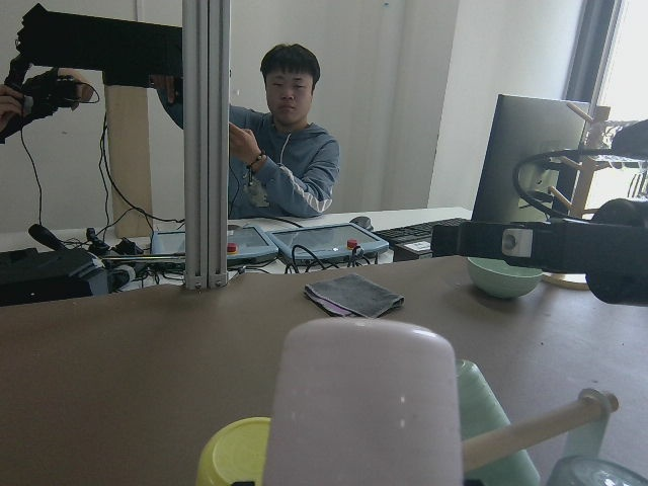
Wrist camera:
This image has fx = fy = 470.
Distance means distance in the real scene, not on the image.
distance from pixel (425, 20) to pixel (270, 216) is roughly 57.4 inches
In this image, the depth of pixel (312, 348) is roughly 5.4 inches.
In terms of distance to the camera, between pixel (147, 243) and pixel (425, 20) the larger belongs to pixel (425, 20).
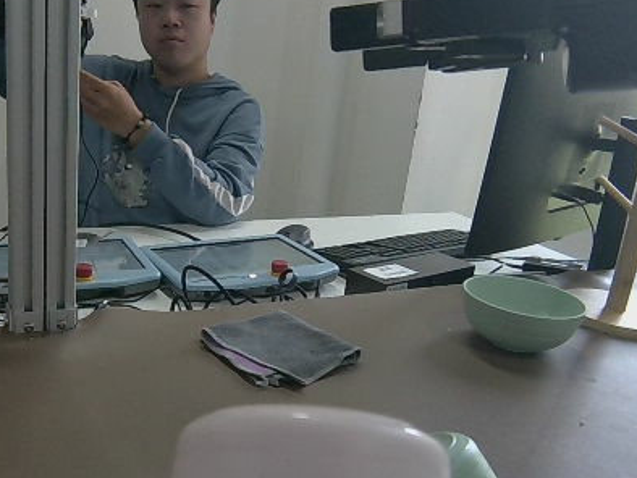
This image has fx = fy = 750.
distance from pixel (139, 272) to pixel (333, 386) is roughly 21.3 inches
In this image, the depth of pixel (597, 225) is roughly 53.7 inches.
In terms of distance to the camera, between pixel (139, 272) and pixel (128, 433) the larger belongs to pixel (139, 272).
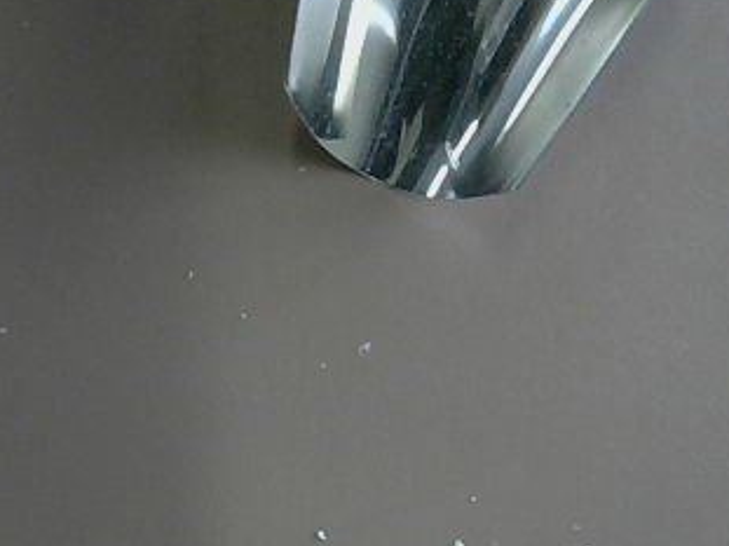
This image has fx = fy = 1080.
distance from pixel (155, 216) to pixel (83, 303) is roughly 1.2 inches
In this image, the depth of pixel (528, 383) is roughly 12.3 inches.
